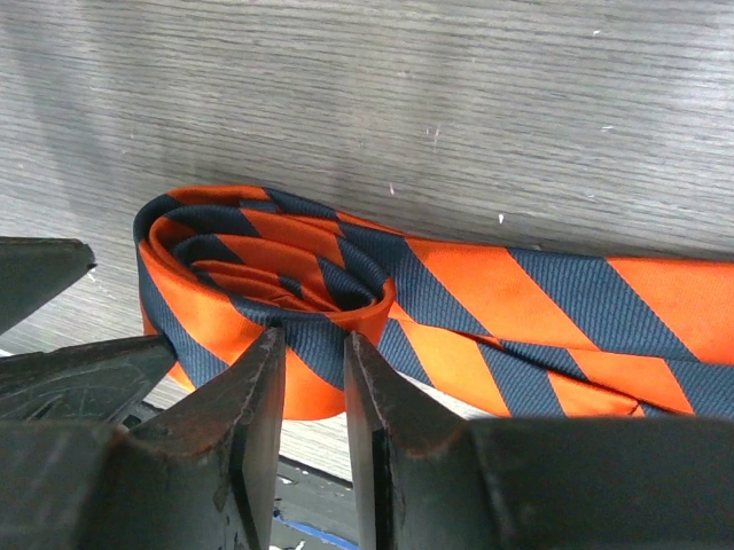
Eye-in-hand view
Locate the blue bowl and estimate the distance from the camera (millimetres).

I don't see the blue bowl anywhere in the frame.

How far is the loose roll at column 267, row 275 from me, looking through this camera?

Seen from the camera, the loose roll at column 267, row 275 lies at a depth of 156 millimeters.

